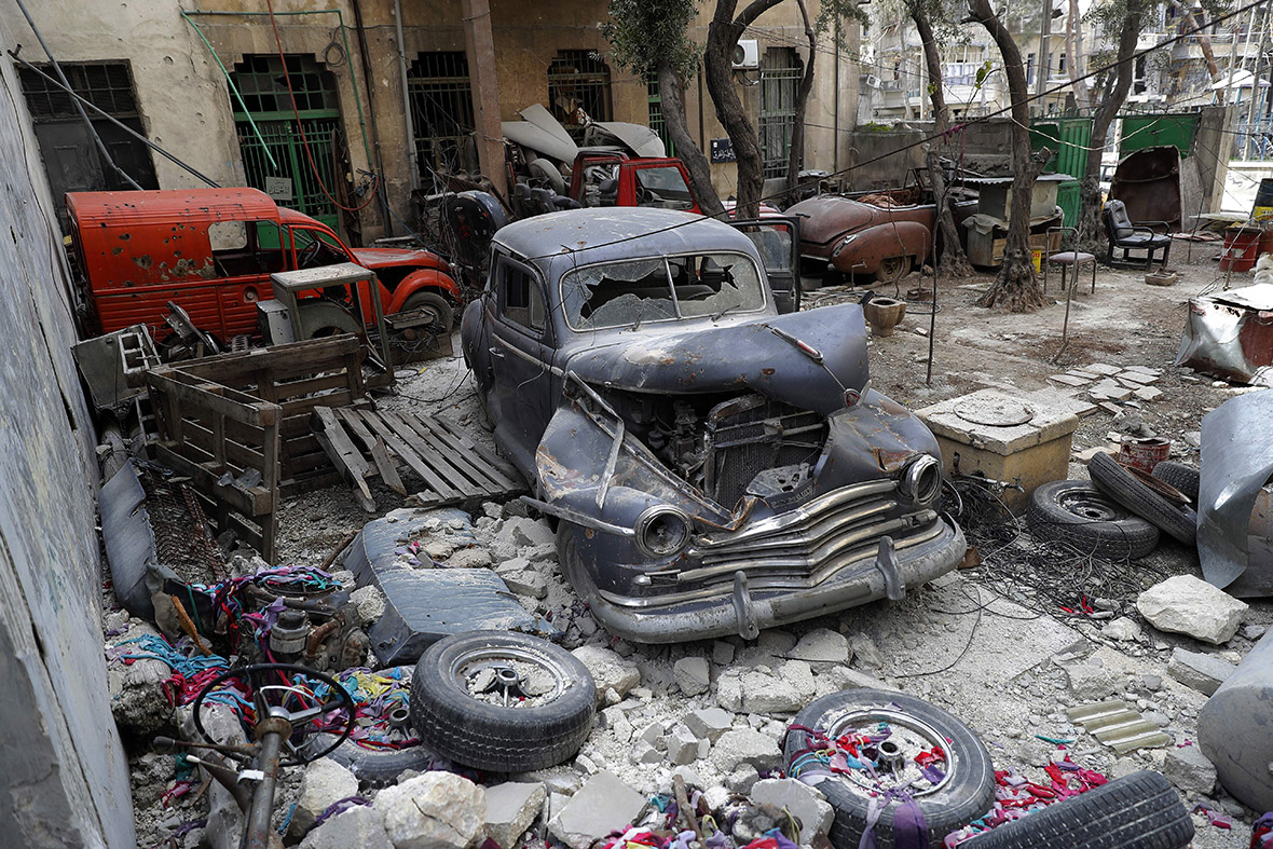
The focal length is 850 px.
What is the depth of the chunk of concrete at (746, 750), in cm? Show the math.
Opposite edges: (711, 752), (782, 753)
Actual span ≈ 29.3 cm
Apparent span = sqrt((782 - 711)^2 + (753 - 752)^2) = 71 px
Depth = focal length * actual span / apparent span = 850 * 29.3 / 71 = 350.8 cm
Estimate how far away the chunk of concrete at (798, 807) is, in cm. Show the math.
Opposite edges: (763, 779), (827, 834)
Actual span ≈ 30.6 cm
Apparent span = sqrt((827 - 763)^2 + (834 - 779)^2) = 84 px
Depth = focal length * actual span / apparent span = 850 * 30.6 / 84 = 309.6 cm
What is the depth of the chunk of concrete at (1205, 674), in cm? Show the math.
Opposite edges: (1172, 654), (1227, 678)
Actual span ≈ 29.1 cm
Apparent span = sqrt((1227 - 1172)^2 + (678 - 654)^2) = 60 px
Depth = focal length * actual span / apparent span = 850 * 29.1 / 60 = 412.2 cm
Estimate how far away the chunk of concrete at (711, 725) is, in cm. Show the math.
Opposite edges: (683, 720), (732, 720)
Actual span ≈ 21.2 cm
Apparent span = 732 - 683 = 49 px
Depth = focal length * actual span / apparent span = 850 * 21.2 / 49 = 367.8 cm
